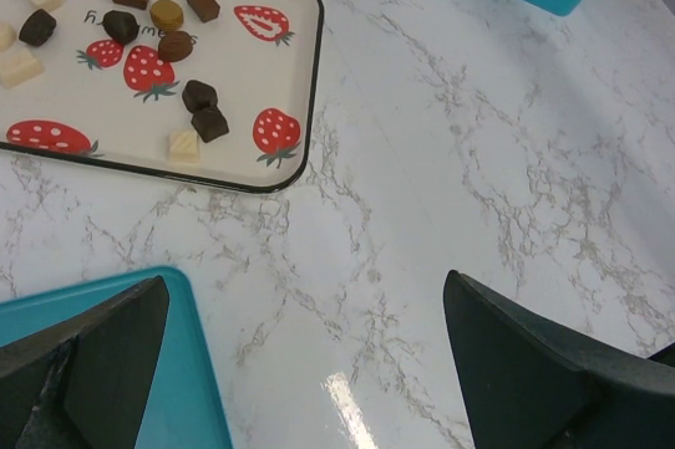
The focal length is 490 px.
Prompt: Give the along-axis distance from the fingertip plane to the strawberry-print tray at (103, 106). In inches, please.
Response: Estimated 11.0 in.

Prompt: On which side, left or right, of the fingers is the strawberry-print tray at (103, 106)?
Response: left

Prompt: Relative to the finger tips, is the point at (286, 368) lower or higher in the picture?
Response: The point at (286, 368) is lower in the picture.

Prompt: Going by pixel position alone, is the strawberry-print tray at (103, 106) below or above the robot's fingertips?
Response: In the camera image, the strawberry-print tray at (103, 106) is above the robot's fingertips.

